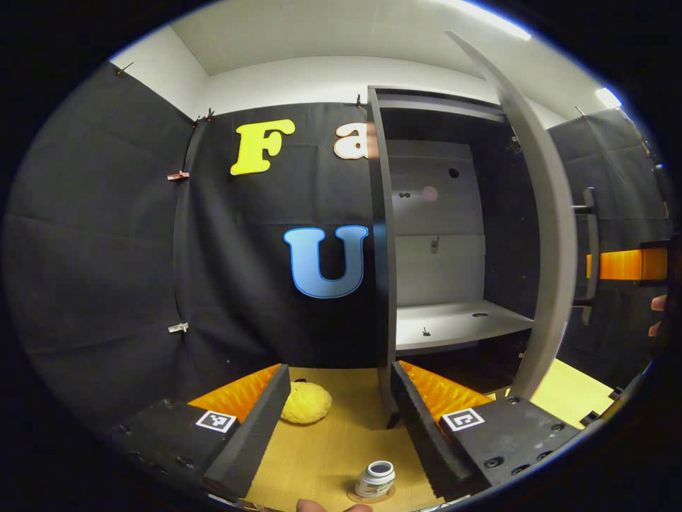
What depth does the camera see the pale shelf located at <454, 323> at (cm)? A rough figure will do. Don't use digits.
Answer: forty-eight centimetres
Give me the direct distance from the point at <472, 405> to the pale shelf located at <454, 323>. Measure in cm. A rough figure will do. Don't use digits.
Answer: forty-seven centimetres
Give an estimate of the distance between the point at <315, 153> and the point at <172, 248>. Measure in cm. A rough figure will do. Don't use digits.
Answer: seventy-five centimetres
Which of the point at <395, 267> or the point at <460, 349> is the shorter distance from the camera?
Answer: the point at <395, 267>
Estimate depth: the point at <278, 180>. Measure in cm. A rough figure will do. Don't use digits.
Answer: eighty-five centimetres
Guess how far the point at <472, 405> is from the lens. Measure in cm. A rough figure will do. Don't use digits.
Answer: eight centimetres
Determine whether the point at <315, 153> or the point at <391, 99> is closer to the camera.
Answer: the point at <391, 99>
